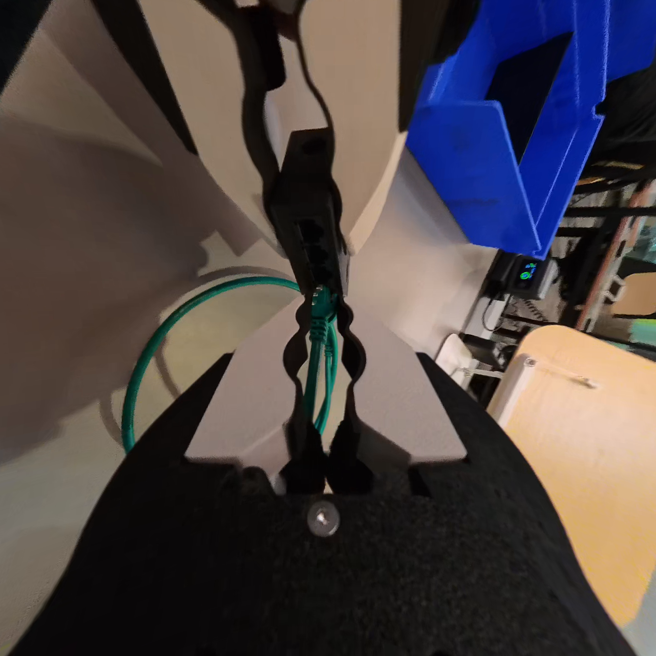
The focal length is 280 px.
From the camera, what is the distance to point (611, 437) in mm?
371

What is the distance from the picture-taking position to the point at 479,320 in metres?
0.586

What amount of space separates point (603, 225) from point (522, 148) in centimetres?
267.9

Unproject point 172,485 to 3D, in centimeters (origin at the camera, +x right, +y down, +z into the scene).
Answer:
(-3.3, 3.3, 5.8)

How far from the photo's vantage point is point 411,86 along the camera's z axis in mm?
79

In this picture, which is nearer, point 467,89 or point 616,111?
point 467,89

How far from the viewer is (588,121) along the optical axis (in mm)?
389

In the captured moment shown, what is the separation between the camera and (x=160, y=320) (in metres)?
0.187

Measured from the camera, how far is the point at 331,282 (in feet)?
0.457

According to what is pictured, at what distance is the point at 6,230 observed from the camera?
0.436ft

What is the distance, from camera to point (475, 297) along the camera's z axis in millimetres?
536

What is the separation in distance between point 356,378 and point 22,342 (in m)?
0.182

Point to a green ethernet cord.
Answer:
(321, 312)

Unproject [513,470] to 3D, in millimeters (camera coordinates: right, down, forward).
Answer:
(41, 31, 61)

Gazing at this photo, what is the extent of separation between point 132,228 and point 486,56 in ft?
1.465

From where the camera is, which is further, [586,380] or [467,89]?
[586,380]

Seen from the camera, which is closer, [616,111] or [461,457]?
[461,457]

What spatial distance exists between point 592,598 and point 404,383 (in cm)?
5.1
